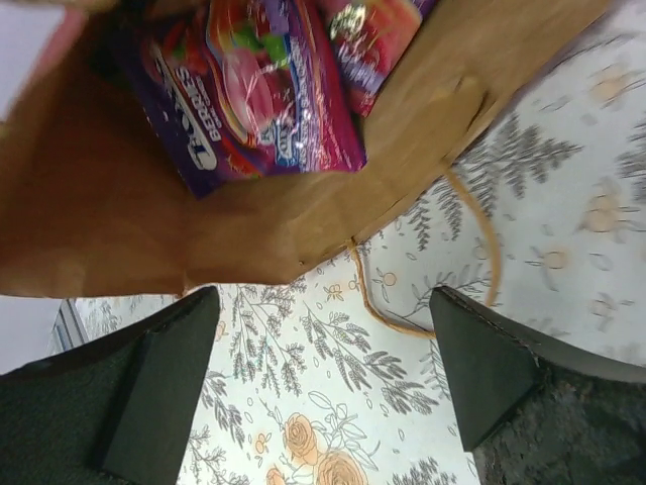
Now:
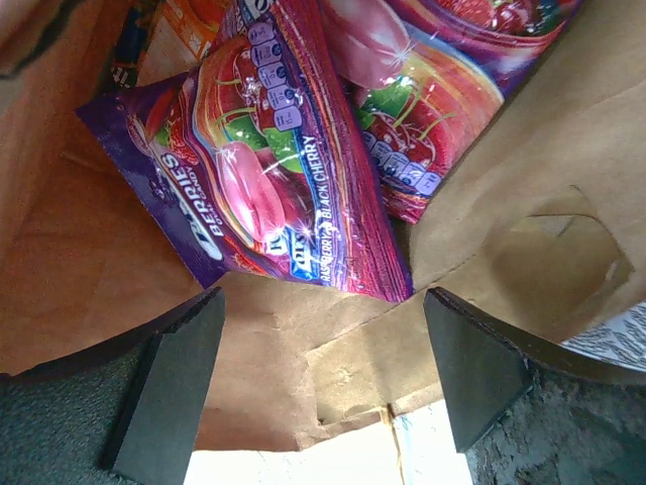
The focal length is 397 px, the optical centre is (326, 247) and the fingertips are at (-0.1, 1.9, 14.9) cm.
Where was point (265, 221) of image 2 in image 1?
[259, 114]
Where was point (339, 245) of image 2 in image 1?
[313, 128]
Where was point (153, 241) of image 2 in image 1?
[152, 167]
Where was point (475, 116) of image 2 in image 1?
[404, 32]
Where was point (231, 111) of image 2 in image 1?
[237, 22]
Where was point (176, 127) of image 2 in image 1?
[190, 42]
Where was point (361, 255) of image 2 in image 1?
[330, 132]
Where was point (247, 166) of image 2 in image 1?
[248, 67]
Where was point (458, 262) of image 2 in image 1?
[397, 133]
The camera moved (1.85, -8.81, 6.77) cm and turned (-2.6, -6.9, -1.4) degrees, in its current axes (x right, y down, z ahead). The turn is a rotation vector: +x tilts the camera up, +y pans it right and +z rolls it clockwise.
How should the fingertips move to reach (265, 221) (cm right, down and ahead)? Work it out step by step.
In image 1: (259, 114)
Lens distortion: small
With the camera's turn undone = (259, 114) rotated by (2.6, 6.9, 1.4) degrees = (310, 94)
Shift in y = 94 - 221 = -127 px
Pixels from centre = 94 - 247 = -153 px
Depth = (focal length × move down - pixels from centre × move ahead) / shift = (397 × (-8.81) - (-153) × 6.77) / (-127) = (-3497.57 - (-1035.81)) / (-127) = -2461.76 / (-127) = 19.4 cm
Right of the camera = (x - centre x) × depth / focal length = (265 - 326) × 19.4 / 397 = -3.0 cm
Down from the camera = (y - centre y) × depth / focal length = (221 - 247) × 19.4 / 397 = -1.3 cm
From the fingertips = (right, down, depth) - fingertips = (-3.0, -1.3, 19.4) - (-0.1, 1.9, 14.9) = (-2.9, -3.2, 4.5) cm
Between the fingers? no
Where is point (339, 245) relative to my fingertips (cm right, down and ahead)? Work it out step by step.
In image 1: (313, 128)
Lens distortion: small
With the camera's turn undone = (313, 128) rotated by (2.6, 6.9, 1.4) degrees = (364, 108)
Shift in y = 108 - 245 = -137 px
Pixels from centre = 108 - 247 = -139 px
Depth = (focal length × move down - pixels from centre × move ahead) / shift = (397 × (-8.81) - (-139) × 6.77) / (-137) = (-3497.57 - (-941.03)) / (-137) = -2556.54 / (-137) = 18.7 cm
Right of the camera = (x - centre x) × depth / focal length = (339 - 326) × 18.7 / 397 = 0.6 cm
Down from the camera = (y - centre y) × depth / focal length = (245 - 247) × 18.7 / 397 = -0.1 cm
From the fingertips = (right, down, depth) - fingertips = (0.6, -0.1, 18.7) - (-0.1, 1.9, 14.9) = (0.7, -2.0, 3.8) cm
Between the fingers? no
